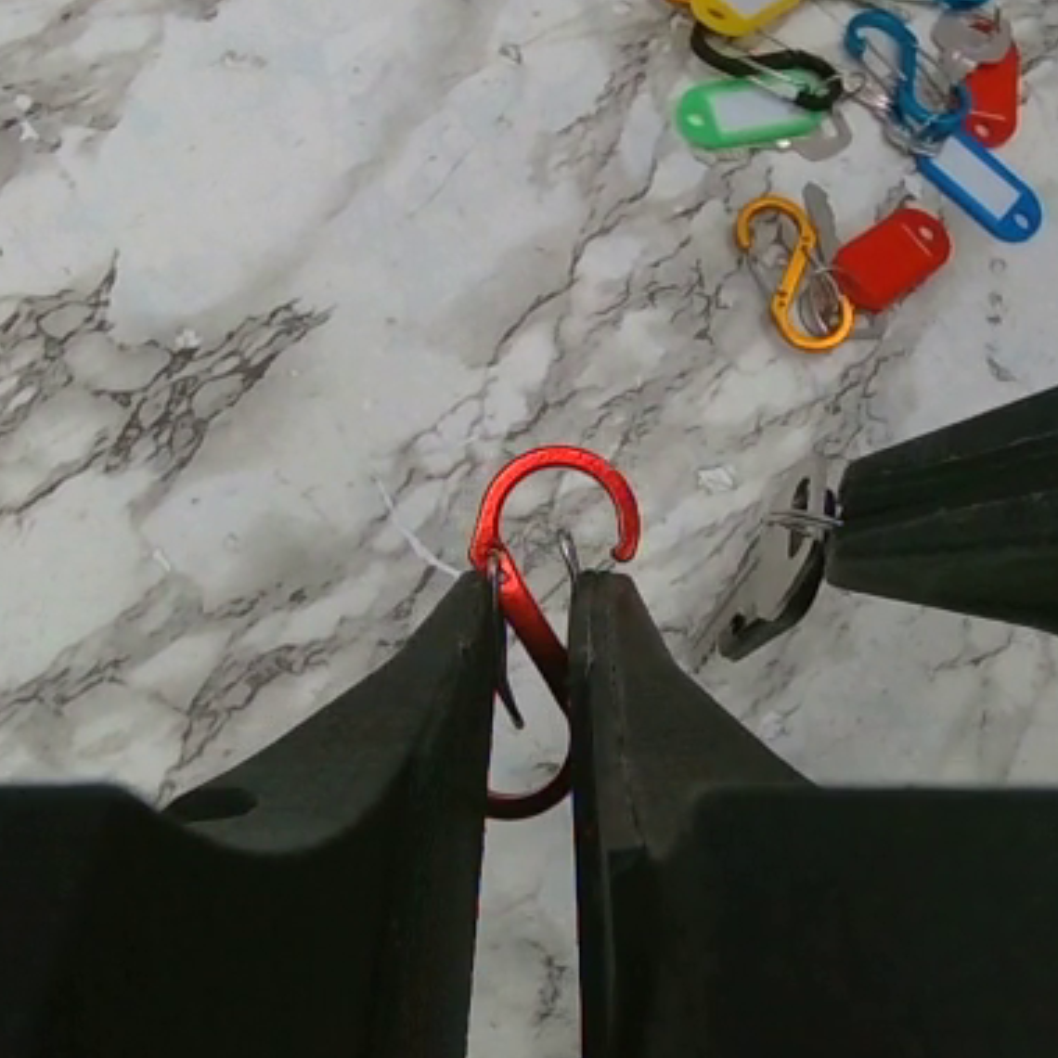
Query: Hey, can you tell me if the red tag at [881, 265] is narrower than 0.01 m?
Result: No
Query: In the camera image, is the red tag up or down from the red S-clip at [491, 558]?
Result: Up
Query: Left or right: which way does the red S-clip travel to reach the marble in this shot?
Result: Left
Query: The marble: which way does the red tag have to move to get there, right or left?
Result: Left
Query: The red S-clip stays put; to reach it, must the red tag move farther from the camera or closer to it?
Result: Closer
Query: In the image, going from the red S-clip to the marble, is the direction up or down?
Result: Up
